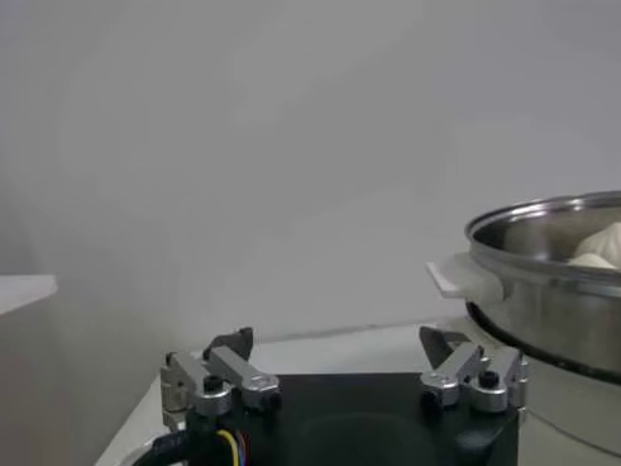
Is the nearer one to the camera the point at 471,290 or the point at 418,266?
the point at 471,290

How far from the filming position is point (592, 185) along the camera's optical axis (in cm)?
66.1

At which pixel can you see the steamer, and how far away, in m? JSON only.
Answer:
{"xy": [579, 317], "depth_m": 0.252}

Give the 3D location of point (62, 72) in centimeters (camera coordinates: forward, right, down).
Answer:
(62.8, -37.2, -24.0)

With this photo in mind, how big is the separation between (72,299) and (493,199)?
2.366 feet

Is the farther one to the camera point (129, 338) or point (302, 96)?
point (129, 338)

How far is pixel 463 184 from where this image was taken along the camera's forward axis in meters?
0.66

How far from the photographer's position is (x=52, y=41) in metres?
0.62

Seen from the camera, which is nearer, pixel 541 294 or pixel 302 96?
pixel 541 294

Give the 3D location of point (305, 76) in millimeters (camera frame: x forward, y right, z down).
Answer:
(626, -7, -233)

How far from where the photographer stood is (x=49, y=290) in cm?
46.0

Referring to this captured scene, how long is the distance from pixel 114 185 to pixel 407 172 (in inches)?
18.33

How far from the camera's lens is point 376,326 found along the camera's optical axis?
0.71 meters

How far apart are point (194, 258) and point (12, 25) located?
43.1 cm

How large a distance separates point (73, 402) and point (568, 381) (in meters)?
0.80

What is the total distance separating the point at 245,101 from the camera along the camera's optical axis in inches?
25.00

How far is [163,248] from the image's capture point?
68.8 centimetres

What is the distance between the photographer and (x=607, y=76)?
24.50 inches
